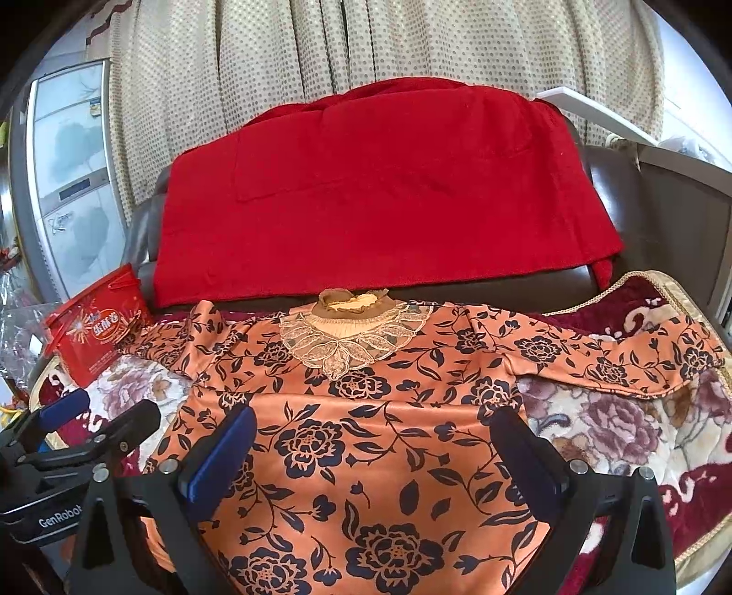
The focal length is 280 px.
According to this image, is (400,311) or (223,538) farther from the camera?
(400,311)

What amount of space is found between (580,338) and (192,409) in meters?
0.538

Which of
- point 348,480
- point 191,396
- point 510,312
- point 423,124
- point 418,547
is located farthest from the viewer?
point 423,124

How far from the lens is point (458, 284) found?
0.475 meters

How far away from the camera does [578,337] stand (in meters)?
0.324

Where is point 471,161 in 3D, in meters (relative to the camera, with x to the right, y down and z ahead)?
(0.207, -0.314, 0.475)

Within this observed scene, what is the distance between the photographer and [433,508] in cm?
18.1

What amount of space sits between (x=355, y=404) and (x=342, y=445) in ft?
0.149

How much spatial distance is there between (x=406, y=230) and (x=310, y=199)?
21.9 cm

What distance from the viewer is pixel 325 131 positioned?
55.6 cm

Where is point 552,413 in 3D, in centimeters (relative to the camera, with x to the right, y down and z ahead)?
(19.4, 10.1, 23.7)

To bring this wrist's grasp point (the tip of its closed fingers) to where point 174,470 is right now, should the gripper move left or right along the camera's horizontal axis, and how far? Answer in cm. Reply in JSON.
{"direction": "left", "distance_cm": 6.1}

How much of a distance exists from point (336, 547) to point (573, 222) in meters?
0.615

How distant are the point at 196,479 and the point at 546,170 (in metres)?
0.651

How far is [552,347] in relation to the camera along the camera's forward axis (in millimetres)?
311

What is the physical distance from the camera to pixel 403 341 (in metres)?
0.384

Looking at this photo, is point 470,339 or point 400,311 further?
point 400,311

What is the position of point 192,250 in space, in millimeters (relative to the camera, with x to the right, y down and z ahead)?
(-459, -174, 609)

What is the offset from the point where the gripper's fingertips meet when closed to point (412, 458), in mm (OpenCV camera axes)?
(38, 88, 95)

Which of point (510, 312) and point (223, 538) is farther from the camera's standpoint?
point (510, 312)

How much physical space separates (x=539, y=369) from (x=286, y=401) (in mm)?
288

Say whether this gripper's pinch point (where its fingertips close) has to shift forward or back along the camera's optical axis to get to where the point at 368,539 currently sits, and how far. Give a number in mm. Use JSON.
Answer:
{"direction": "forward", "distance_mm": 38}

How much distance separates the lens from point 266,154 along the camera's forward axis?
1.926 feet

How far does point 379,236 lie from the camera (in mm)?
513

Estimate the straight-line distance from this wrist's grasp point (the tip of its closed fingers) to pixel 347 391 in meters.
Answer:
0.182

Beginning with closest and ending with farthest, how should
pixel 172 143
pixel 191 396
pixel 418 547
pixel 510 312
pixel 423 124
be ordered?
pixel 418 547, pixel 191 396, pixel 510 312, pixel 423 124, pixel 172 143

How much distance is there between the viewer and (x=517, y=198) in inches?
17.80
